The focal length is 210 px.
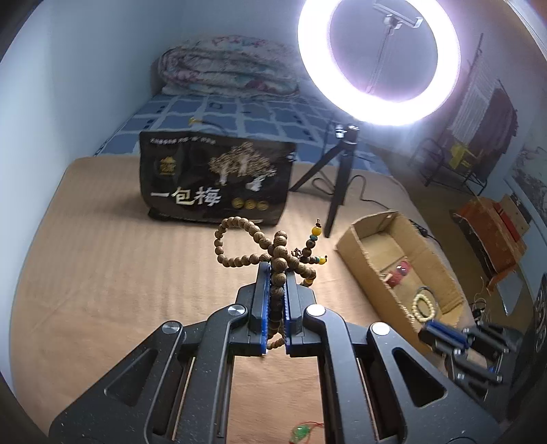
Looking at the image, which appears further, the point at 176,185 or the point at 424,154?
the point at 424,154

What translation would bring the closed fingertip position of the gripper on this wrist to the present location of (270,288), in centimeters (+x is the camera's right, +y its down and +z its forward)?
(-0.1, 0.2, -2.7)

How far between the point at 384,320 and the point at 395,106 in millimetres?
337

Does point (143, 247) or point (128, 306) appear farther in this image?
point (143, 247)

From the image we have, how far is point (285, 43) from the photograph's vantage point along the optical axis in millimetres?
766

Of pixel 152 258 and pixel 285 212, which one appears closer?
pixel 152 258

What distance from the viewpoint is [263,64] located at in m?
0.804

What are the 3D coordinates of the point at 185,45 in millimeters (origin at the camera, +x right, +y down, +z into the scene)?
(-393, -759, 645)

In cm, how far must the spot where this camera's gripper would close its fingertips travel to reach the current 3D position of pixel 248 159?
20.5

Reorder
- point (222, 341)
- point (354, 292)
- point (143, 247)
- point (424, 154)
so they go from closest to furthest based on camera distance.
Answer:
1. point (222, 341)
2. point (143, 247)
3. point (354, 292)
4. point (424, 154)

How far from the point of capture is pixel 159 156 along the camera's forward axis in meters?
0.266

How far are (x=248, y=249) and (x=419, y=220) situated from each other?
1.676ft

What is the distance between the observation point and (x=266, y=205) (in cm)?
33.5

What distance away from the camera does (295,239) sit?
36.8cm

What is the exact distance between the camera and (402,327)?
232mm

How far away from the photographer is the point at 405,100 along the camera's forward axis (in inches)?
9.58

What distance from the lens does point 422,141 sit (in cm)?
152.6

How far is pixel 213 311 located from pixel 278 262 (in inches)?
7.49

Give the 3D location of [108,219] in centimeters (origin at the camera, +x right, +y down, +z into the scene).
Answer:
(-29.4, 0.8, 28.9)

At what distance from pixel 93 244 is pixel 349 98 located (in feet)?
1.509

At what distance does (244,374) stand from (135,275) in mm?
201

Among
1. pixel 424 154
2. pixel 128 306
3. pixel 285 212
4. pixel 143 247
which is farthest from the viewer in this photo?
pixel 424 154

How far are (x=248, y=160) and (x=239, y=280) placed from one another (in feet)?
0.568

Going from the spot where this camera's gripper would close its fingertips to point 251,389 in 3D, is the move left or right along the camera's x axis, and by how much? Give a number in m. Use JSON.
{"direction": "left", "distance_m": 0.027}

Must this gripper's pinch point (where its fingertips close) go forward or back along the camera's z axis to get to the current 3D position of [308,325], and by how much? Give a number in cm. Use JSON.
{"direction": "back", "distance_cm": 5.7}

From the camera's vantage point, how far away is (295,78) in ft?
2.879

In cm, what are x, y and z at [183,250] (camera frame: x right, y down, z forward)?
(-13.9, 5.4, 29.8)
